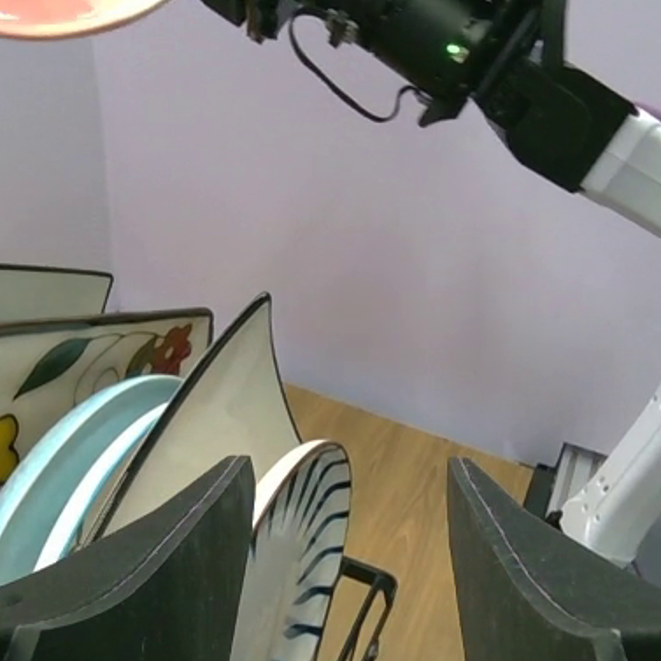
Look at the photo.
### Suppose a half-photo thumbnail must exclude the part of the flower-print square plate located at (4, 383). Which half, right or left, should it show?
right

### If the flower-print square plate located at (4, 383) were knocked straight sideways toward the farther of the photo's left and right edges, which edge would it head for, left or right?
right

